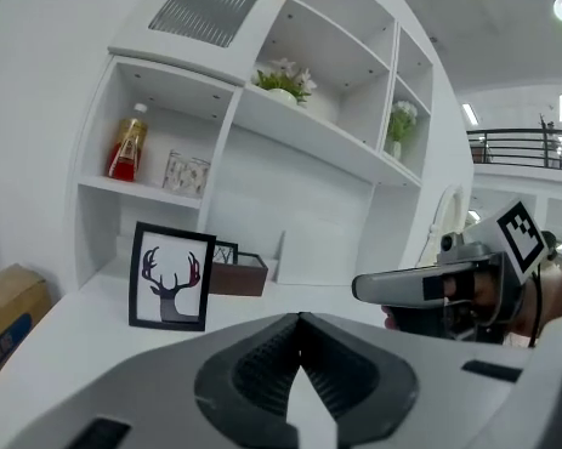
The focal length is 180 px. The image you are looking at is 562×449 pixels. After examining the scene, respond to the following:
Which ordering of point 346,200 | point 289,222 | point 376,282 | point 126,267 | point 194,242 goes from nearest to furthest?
point 376,282
point 194,242
point 126,267
point 289,222
point 346,200

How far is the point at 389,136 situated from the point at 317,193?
37.5cm

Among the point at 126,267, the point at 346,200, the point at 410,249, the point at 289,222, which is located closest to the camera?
the point at 126,267

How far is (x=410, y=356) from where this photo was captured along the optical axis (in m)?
0.05

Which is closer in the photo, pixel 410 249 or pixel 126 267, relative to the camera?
pixel 126 267

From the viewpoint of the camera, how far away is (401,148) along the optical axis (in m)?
0.64

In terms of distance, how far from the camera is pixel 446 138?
101.7cm

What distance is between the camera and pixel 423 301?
0.11 m

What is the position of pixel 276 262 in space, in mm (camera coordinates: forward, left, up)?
(681, 19, -144)

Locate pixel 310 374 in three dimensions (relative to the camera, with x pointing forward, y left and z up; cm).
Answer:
(9.4, -1.7, -9.3)

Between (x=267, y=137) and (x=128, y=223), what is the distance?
0.54 metres

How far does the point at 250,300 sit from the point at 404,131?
2.690 ft

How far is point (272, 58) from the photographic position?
504 millimetres

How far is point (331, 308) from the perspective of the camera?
0.57 m

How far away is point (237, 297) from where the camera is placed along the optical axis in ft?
1.67

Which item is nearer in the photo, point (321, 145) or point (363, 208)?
point (321, 145)

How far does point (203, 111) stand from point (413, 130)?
0.79 meters

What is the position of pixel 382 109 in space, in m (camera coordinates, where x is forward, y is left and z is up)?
(0.459, -0.311, 0.357)

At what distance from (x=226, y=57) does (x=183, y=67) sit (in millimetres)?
84

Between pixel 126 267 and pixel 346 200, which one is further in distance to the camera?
pixel 346 200

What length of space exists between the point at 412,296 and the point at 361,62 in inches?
27.59

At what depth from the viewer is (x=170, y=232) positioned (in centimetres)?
31.9

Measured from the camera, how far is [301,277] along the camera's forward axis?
713mm
